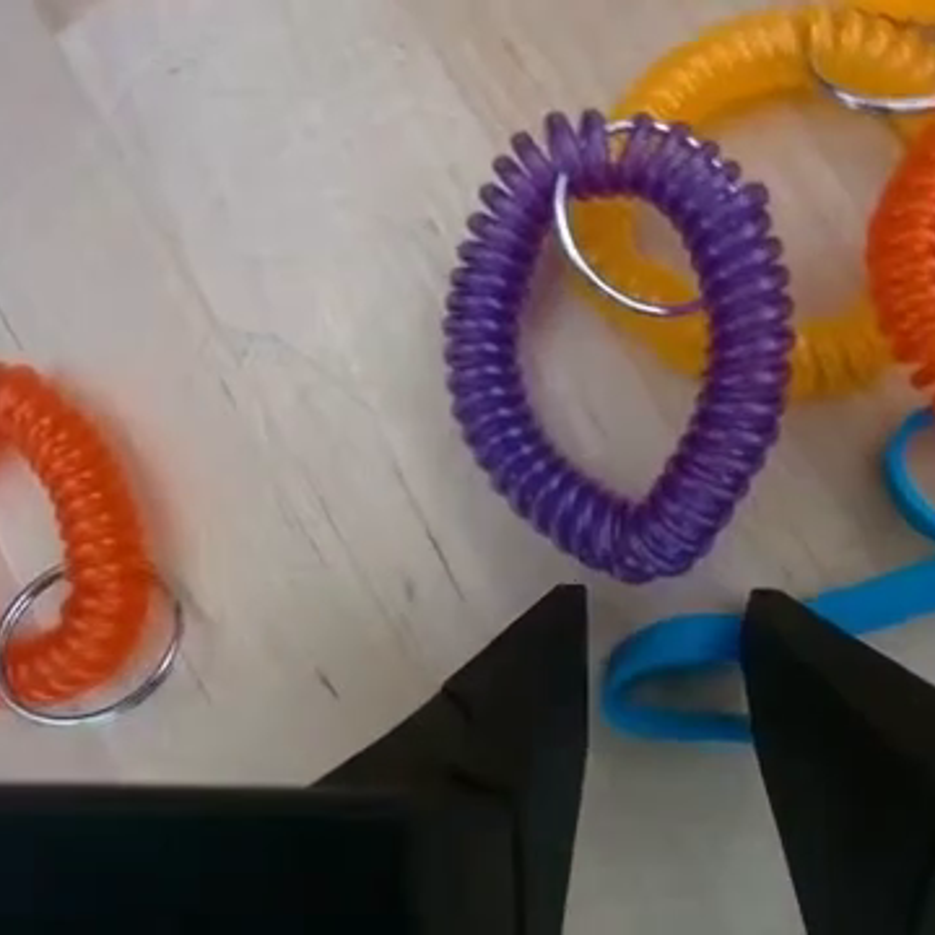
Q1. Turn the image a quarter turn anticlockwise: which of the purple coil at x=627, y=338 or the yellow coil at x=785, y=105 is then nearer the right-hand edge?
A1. the purple coil

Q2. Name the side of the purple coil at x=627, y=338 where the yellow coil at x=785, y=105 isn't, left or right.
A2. left

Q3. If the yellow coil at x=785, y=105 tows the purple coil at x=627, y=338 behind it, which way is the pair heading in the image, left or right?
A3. right

